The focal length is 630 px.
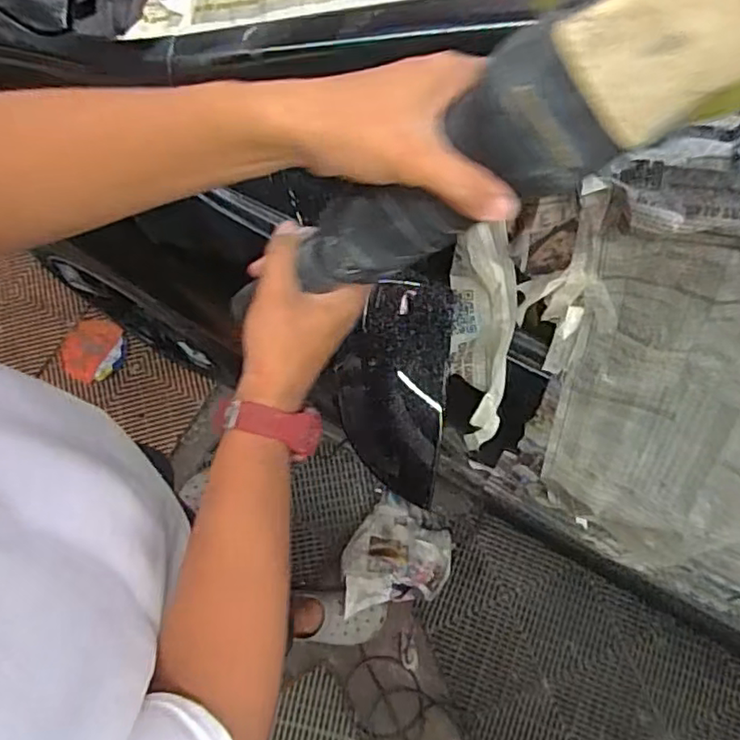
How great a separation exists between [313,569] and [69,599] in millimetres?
1186

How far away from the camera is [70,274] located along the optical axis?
1.27m

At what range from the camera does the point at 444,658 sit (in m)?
1.44

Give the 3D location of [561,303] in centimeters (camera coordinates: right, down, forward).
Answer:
(16.9, -5.9, 55.6)

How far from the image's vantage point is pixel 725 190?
411mm

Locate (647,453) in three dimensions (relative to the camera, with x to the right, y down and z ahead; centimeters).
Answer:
(27.8, 8.4, 63.3)

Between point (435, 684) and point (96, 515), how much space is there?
48.32 inches

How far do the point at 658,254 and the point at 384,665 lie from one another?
1.23 m

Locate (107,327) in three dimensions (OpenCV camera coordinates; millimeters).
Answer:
(-662, -107, 1594)

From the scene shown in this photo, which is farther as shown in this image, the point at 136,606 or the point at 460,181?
the point at 136,606

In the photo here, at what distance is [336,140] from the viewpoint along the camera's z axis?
13.85 inches

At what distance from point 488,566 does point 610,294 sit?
1.08m

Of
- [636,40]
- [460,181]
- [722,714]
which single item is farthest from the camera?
[722,714]

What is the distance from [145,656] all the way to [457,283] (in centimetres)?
38.2

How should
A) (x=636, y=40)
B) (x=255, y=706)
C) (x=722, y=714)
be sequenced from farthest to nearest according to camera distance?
(x=722, y=714) → (x=255, y=706) → (x=636, y=40)

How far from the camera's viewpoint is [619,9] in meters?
0.28

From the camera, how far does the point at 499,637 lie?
4.762ft

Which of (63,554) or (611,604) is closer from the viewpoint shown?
(63,554)

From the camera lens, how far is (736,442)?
563 mm

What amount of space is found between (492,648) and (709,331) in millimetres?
1150

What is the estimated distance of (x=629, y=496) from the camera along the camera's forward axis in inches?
26.03

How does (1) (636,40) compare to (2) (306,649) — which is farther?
(2) (306,649)

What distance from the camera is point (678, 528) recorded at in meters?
0.64
